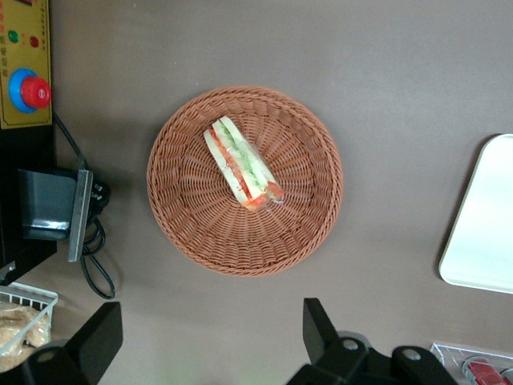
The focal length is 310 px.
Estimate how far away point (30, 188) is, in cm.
45.3
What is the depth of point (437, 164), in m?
0.496
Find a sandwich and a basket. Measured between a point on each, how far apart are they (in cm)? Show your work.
Sandwich: pixel (242, 164), depth: about 41.6 cm
Basket: pixel (180, 233), depth: about 50.3 cm
Offset across the image: about 14.5 cm
Depth offset = 50.3 - 41.6 = 8.7 cm
Straight-line distance = sqrt(offset across the image^2 + depth offset^2) = sqrt(14.5^2 + 8.7^2) = 16.9 cm
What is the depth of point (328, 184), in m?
0.467
